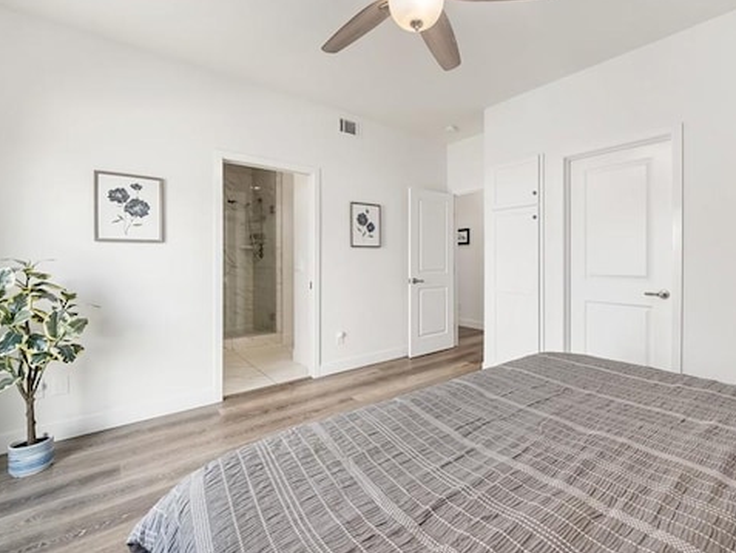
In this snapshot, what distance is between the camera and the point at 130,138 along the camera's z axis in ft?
9.04

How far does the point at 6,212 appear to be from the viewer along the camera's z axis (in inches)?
96.8

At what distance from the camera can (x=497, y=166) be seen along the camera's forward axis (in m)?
3.36

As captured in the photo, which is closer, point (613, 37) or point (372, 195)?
point (613, 37)

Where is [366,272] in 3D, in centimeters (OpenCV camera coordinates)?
(2, -5, 392)

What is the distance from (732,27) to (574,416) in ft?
8.50

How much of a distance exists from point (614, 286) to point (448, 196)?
231 cm

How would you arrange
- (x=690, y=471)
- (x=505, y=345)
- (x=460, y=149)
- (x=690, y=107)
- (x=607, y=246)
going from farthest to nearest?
(x=460, y=149) > (x=505, y=345) > (x=607, y=246) > (x=690, y=107) > (x=690, y=471)

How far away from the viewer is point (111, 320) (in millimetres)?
2741

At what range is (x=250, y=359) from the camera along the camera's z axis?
4454mm

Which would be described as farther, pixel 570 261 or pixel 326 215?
pixel 326 215

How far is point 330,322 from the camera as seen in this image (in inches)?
146

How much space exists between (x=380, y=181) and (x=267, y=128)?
4.10ft

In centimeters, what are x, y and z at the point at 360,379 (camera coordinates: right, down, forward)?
(-4, 97, 352)

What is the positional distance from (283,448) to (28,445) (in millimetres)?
2081

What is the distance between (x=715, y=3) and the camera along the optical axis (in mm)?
1857

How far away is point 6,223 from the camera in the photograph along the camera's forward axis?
2.46 metres

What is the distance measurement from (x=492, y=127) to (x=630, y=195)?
4.69 feet

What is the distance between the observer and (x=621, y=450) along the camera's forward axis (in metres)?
0.90

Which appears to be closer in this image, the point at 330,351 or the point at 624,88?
the point at 624,88

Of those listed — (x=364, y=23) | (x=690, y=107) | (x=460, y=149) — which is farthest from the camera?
(x=460, y=149)

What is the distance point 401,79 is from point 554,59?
117 cm

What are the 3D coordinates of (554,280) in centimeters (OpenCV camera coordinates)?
(160, 3, 293)
